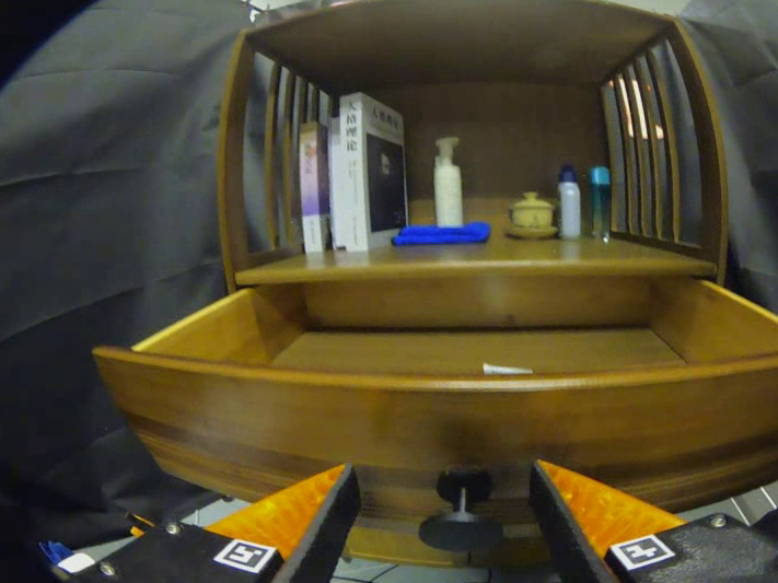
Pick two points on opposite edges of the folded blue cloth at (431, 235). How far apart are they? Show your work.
Real size ≈ 14.6 cm
Edges: (393, 238), (490, 231)
Size in the image = √((490 − 393)² + (238 − 231)²) = 97 px
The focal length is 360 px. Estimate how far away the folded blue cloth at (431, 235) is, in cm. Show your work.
Distance from the camera = focal length × real size / size in the image = 360 × 14.6 / 97 = 54.2 cm
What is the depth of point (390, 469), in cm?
16.5
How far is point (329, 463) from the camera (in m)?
0.17
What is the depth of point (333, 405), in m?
0.16
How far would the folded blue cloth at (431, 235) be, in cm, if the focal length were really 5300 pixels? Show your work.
Distance from the camera = focal length × real size / size in the image = 5300 × 14.6 / 97 = 797.7 cm
